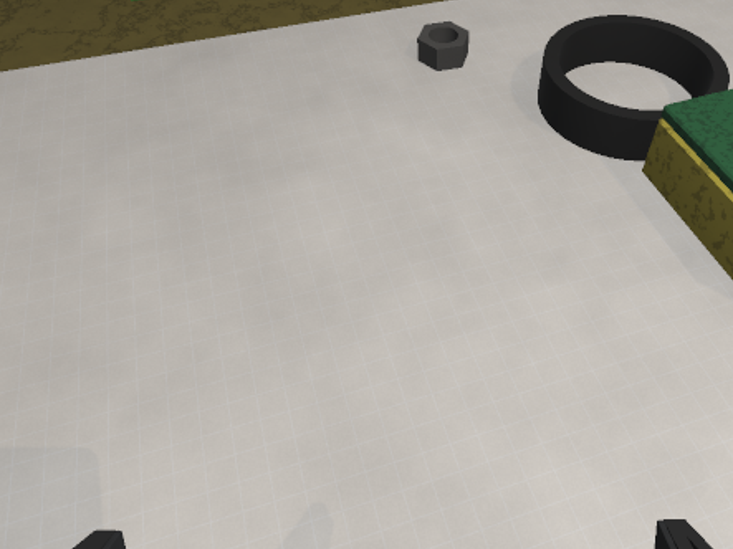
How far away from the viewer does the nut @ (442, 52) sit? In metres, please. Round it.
0.33m

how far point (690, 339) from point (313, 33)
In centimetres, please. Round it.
27cm

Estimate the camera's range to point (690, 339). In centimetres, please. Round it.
22cm

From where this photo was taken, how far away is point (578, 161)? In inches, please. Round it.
11in

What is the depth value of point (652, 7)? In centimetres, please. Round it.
37cm

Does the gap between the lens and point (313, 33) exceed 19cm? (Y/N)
Y

